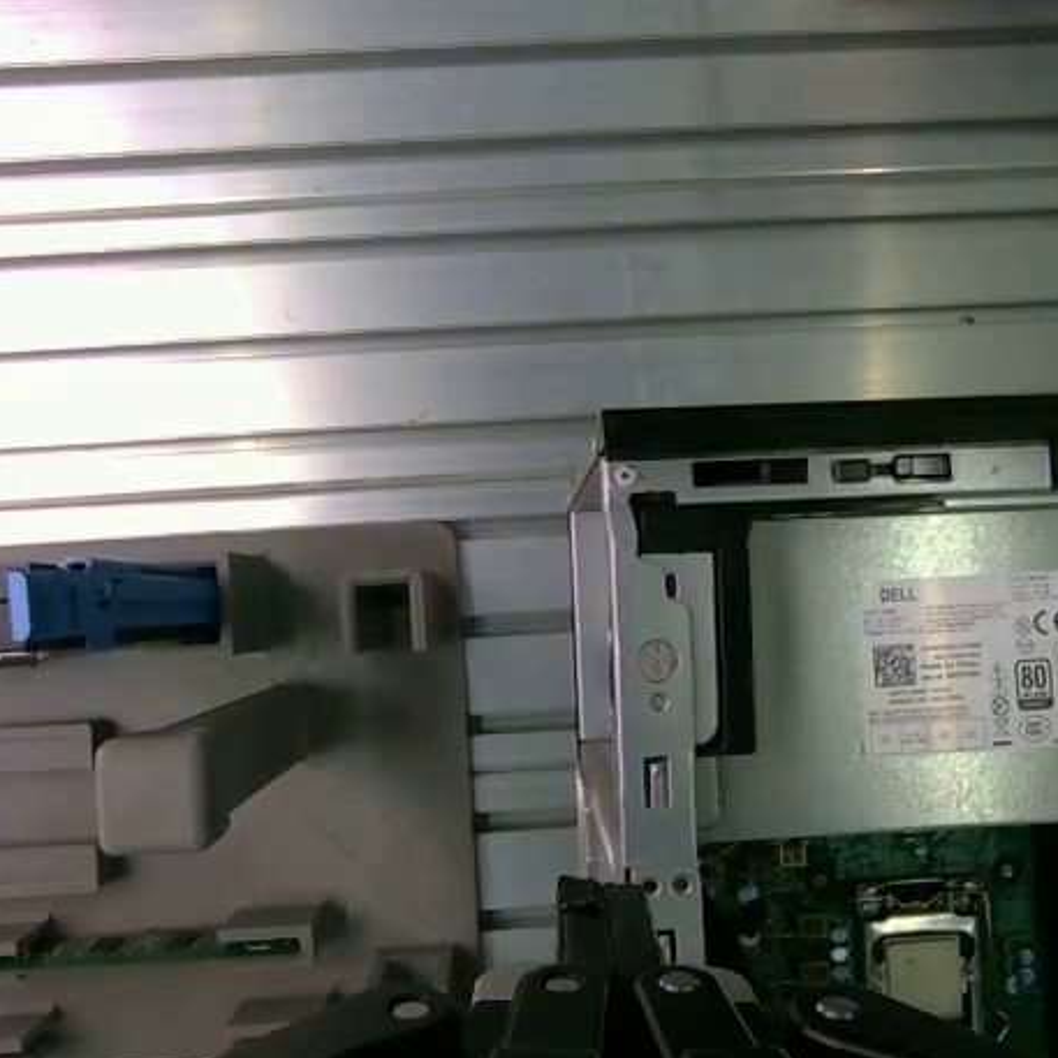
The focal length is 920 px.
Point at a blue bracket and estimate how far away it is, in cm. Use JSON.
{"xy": [77, 605], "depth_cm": 22.6}
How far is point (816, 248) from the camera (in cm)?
38.4
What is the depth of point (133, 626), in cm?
26.5
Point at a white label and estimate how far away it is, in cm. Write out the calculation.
Pixel: (1040, 658)
Edge pixels: (1015, 575), (1024, 746)
Size in the image = sqrt((1024 - 1015)^2 + (746 - 575)^2) = 171 px
Real size: about 4.1 cm
Depth = focal length * real size / size in the image = 920 * 4.1 / 171 = 22.1 cm
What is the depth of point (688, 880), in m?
0.20
